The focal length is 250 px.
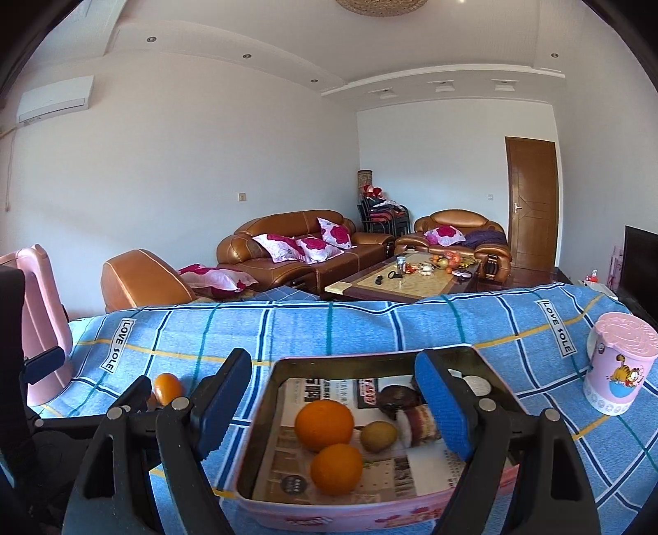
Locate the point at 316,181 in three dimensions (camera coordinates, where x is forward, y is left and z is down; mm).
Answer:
(3435, 219, -1464)

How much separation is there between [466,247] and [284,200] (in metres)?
2.364

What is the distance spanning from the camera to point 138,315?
313 mm

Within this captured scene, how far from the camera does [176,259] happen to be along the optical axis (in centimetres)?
203.3

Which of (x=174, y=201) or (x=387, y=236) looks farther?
(x=387, y=236)

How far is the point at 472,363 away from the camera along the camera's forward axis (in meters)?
0.220

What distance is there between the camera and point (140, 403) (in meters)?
0.115

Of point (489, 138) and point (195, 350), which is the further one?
point (489, 138)

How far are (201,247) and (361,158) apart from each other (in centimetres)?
332.3

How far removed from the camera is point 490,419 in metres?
0.063

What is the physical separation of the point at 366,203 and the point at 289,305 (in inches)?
151.69

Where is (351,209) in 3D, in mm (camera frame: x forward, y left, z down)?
(4188, -345, -1267)

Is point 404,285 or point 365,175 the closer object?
point 404,285

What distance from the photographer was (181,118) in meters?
1.738

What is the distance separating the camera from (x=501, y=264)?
252.1 centimetres

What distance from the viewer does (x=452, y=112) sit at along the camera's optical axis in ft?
10.234

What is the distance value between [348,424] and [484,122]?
451.9 centimetres

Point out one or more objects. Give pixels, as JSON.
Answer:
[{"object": "tin box", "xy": [329, 508]}]
